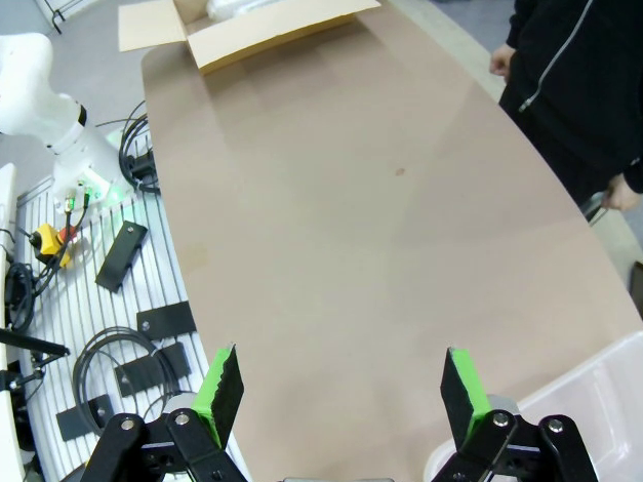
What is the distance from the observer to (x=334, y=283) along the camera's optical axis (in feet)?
1.587

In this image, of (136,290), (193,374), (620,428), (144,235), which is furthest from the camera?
(144,235)

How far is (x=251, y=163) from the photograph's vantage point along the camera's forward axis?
22.68 inches

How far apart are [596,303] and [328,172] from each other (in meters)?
0.449

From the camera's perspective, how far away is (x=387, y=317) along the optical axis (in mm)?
458

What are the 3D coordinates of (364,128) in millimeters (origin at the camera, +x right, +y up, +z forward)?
(70, 182, 583)

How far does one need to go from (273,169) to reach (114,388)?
1.624 feet

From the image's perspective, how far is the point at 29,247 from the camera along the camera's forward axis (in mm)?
718

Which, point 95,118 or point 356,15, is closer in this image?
point 356,15

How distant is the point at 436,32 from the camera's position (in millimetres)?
1948

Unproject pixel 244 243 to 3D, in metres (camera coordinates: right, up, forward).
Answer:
(-0.109, -0.003, 0.520)

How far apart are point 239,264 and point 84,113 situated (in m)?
0.490

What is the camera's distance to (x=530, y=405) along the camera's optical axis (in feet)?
1.263

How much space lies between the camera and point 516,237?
485 millimetres

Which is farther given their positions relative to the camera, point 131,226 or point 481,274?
point 131,226

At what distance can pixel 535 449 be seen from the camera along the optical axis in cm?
7.8

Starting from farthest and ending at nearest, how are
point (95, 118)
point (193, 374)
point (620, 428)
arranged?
point (95, 118) → point (193, 374) → point (620, 428)

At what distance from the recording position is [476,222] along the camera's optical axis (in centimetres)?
50.0

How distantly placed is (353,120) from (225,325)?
379 millimetres

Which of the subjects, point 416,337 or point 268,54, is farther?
point 268,54

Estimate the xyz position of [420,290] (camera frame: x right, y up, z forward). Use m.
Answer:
(0.129, -0.064, 0.468)

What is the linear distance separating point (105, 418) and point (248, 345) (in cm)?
37.0

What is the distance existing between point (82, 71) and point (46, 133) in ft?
7.945
